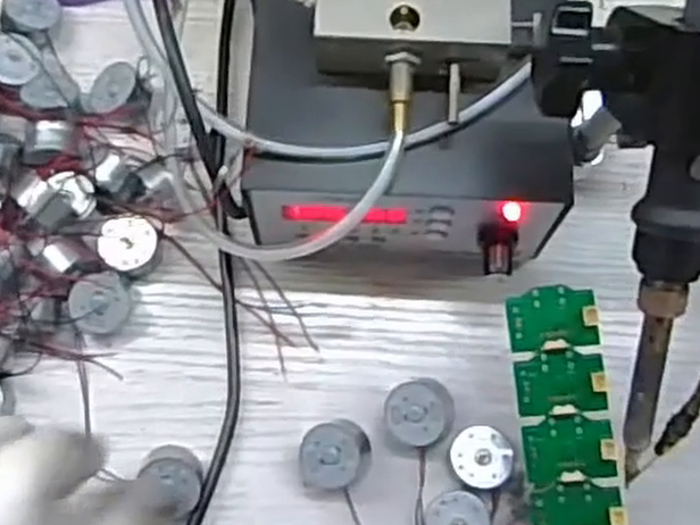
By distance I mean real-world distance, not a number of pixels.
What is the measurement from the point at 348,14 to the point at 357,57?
0.050 feet

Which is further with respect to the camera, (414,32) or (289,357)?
(289,357)

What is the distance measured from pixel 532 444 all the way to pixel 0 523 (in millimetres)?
172

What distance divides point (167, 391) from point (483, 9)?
0.603ft

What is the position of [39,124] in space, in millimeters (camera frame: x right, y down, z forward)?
(-127, -56, 361)

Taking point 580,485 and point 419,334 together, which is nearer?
point 580,485

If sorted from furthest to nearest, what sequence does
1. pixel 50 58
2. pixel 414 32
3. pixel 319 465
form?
1. pixel 50 58
2. pixel 319 465
3. pixel 414 32

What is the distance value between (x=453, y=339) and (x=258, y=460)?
0.295ft

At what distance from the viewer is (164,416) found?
1.120ft

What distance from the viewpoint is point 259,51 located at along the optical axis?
31.5cm

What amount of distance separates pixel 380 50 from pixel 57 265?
14.7 centimetres

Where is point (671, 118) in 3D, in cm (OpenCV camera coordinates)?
(8.0, -3.6, 22.3)

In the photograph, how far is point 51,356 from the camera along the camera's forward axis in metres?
0.348

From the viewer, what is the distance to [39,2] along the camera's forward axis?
0.382m

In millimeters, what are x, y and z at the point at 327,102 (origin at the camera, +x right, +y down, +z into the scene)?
(-8, -55, 308)

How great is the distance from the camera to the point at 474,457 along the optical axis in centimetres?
32.8

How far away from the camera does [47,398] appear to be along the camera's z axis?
0.346m

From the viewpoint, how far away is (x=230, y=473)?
0.335m

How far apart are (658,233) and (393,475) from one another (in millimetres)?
148

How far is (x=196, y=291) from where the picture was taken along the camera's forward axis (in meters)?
0.359

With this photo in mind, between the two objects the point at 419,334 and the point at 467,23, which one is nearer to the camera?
the point at 467,23

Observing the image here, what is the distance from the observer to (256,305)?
0.355 m

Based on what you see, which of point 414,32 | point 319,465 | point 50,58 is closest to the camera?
point 414,32
